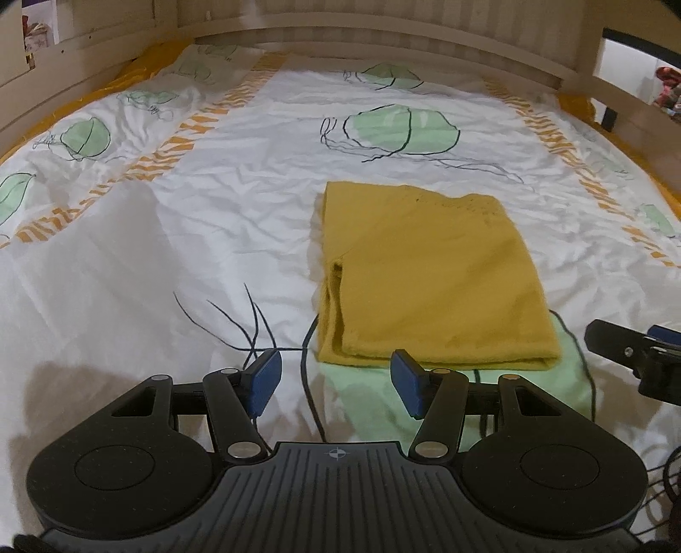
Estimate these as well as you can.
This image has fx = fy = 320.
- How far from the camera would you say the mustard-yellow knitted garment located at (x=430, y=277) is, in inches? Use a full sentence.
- The mustard-yellow knitted garment located at (x=430, y=277) is at a depth of 9.9 inches.
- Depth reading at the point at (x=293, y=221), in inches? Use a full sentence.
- The z-distance from the camera to the point at (x=293, y=221) is 13.2 inches.
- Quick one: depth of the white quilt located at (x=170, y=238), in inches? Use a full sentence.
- Seen from the camera, the white quilt located at (x=170, y=238) lies at a depth of 10.8 inches.
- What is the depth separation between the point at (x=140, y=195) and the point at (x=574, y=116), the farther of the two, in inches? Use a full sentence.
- The point at (x=574, y=116) is more remote from the camera than the point at (x=140, y=195) by 21.9 inches.
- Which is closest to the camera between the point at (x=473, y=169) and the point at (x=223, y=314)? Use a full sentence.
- Looking at the point at (x=473, y=169) and the point at (x=223, y=314), what sits nearer the lens is the point at (x=223, y=314).
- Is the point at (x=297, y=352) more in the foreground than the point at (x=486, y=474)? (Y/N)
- N
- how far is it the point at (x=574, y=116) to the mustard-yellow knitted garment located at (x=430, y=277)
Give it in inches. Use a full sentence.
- The distance separating the point at (x=574, y=116) and the mustard-yellow knitted garment located at (x=430, y=277) is roughly 49.2 inches.
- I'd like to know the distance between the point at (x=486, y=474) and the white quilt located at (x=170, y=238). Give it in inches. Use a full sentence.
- The point at (x=486, y=474) and the white quilt located at (x=170, y=238) are 12.1 inches apart.
